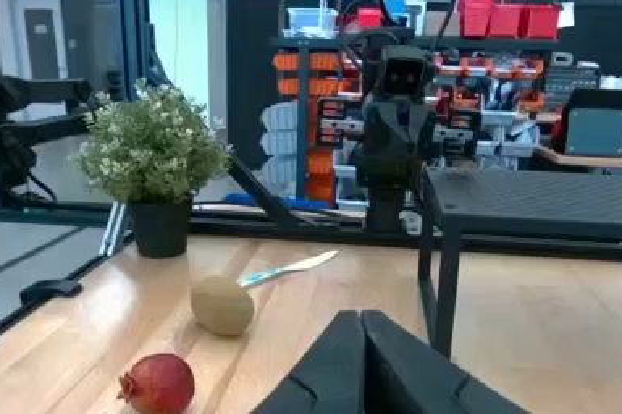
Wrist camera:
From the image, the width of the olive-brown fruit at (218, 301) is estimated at 63mm.
